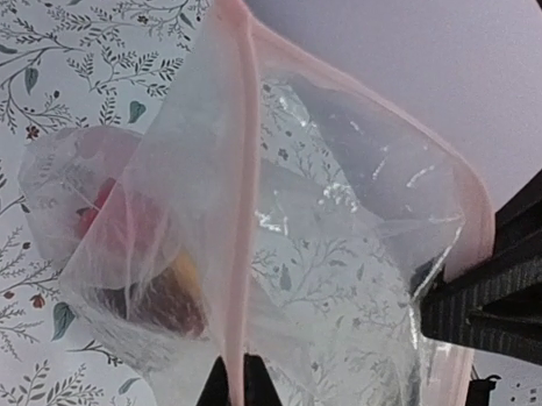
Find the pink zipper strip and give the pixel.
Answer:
(247,161)

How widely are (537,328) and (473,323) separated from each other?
0.027 m

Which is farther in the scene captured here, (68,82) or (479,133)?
(479,133)

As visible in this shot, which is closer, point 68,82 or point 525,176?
point 68,82

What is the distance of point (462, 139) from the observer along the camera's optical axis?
1.730 feet

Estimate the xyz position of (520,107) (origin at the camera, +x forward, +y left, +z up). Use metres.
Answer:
(0.461, -0.345, 0.122)

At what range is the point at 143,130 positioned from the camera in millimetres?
396

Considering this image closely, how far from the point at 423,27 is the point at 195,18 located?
32.4 cm

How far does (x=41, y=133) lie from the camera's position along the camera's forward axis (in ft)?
1.044

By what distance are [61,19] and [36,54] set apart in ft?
0.204

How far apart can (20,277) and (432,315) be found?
295 mm

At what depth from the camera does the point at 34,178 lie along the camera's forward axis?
0.301 m

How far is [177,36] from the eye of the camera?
1.555 feet

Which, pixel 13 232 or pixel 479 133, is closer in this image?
pixel 13 232

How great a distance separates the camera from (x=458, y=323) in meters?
0.115

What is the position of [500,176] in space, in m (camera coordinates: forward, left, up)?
(0.517, -0.338, 0.033)

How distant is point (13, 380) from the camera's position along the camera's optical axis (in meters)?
0.239

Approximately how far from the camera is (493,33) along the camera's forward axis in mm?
439
